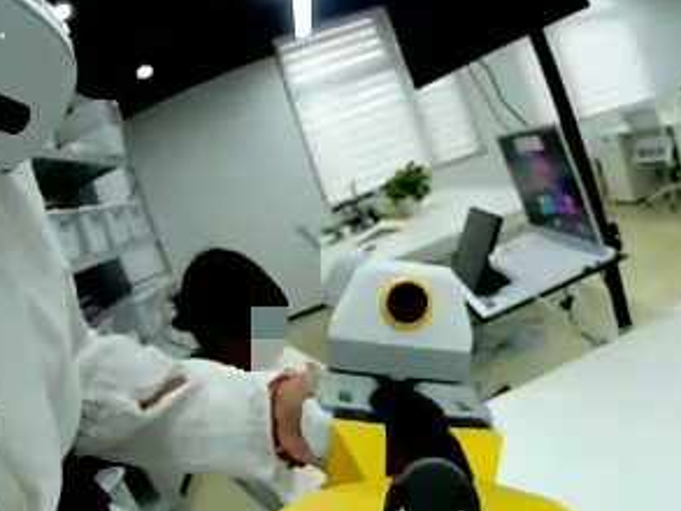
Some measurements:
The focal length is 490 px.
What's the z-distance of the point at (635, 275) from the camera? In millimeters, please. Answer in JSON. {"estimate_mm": 2688}
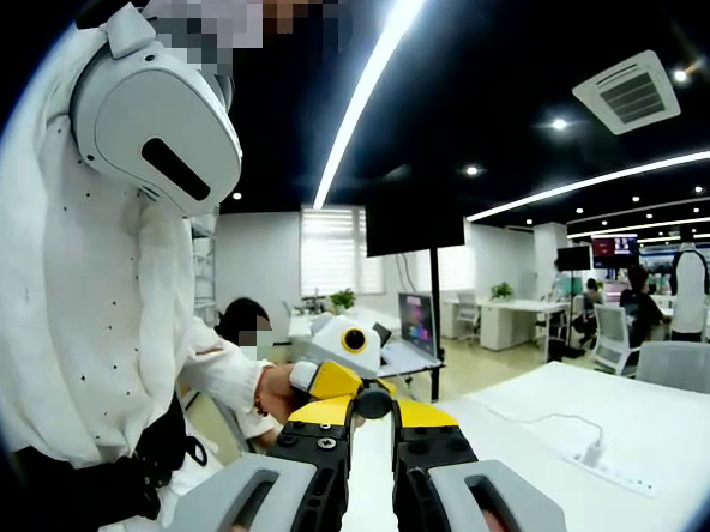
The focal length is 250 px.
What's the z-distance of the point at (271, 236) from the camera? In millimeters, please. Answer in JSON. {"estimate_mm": 4442}
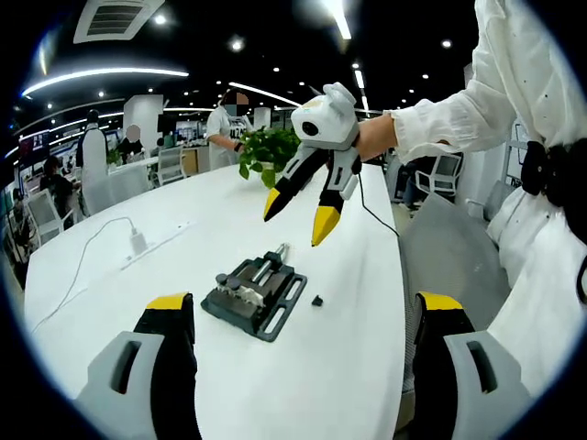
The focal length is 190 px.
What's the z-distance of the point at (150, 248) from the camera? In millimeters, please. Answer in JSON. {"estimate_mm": 385}
